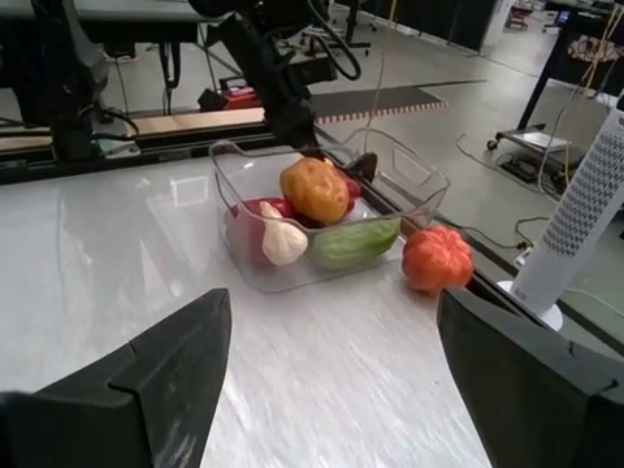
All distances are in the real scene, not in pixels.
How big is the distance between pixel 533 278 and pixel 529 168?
1737mm

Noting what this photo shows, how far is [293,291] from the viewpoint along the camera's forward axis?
1.558ft

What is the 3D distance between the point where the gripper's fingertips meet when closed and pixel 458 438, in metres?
0.314

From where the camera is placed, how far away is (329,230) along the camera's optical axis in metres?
0.452

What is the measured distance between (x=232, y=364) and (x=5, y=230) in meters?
0.338

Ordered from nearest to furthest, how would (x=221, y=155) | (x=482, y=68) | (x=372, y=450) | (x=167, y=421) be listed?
1. (x=167, y=421)
2. (x=372, y=450)
3. (x=221, y=155)
4. (x=482, y=68)

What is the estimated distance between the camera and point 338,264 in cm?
50.3

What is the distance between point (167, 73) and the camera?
1.354 metres

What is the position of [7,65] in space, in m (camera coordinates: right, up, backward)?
(-0.598, 0.330, -0.798)

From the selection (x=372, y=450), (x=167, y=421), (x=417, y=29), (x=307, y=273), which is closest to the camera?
(x=167, y=421)

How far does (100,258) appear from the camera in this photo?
1.555 ft

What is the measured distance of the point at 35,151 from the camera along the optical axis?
24.34 inches

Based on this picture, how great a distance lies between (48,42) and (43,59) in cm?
2.4

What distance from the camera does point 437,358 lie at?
1.399ft

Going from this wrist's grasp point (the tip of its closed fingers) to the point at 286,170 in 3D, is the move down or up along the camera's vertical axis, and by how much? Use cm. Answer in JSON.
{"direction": "up", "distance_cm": 9.6}

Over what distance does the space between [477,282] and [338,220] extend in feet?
0.600

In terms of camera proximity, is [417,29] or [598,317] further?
[417,29]

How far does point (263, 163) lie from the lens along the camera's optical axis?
0.720 meters

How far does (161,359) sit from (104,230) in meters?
0.508

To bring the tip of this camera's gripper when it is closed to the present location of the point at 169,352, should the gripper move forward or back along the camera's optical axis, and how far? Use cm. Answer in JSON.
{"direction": "back", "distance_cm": 4.0}

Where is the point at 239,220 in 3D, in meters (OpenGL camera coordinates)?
(-0.081, 0.015, -0.466)

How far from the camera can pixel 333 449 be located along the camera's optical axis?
0.335 meters

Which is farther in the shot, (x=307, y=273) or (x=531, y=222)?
(x=531, y=222)

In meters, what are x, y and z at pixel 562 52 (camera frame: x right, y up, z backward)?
(1.775, 1.290, -3.058)

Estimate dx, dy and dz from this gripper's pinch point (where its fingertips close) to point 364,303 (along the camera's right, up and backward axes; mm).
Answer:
(52, -59, -365)

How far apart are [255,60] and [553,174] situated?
3.188 meters

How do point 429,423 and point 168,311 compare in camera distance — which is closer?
point 429,423
